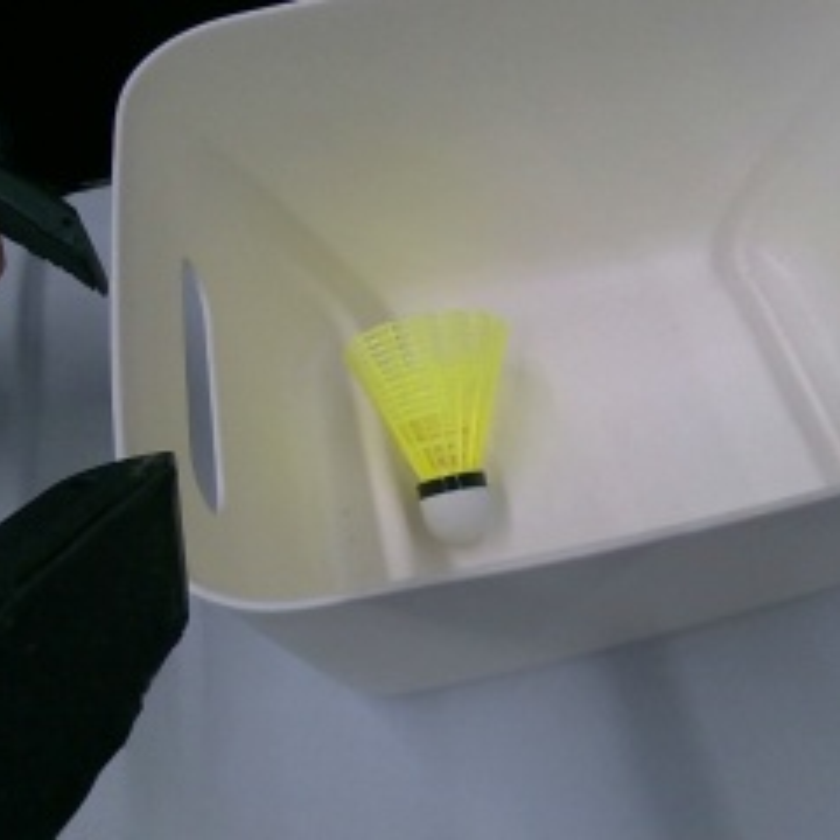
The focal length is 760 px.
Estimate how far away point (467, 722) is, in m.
0.266
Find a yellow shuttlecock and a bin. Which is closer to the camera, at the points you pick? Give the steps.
Yellow shuttlecock: at (439, 411), depth ~ 29.2 cm
Bin: at (649, 225), depth ~ 34.1 cm
Depths: 29.2 < 34.1
Closer: yellow shuttlecock
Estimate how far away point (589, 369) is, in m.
0.327
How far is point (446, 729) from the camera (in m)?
0.265
